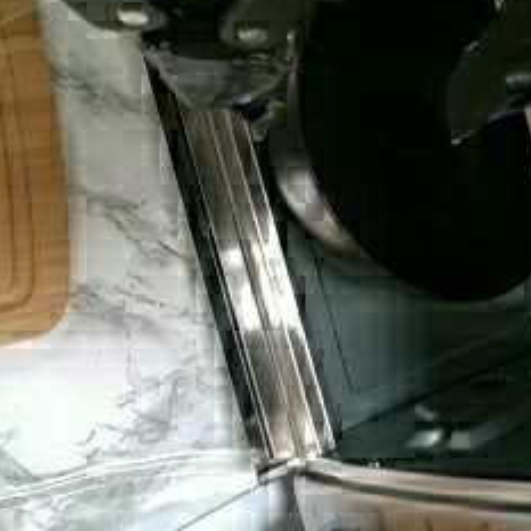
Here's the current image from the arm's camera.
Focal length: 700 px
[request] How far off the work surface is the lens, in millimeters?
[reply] About 328 millimeters
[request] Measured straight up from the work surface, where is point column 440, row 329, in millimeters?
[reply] About 34 millimeters
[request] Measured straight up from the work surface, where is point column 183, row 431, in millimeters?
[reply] About 0 millimeters
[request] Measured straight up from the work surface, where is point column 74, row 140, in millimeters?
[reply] About 0 millimeters
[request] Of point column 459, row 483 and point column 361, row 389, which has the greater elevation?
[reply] Point column 459, row 483
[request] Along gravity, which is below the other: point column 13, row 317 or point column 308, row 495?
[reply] Point column 13, row 317
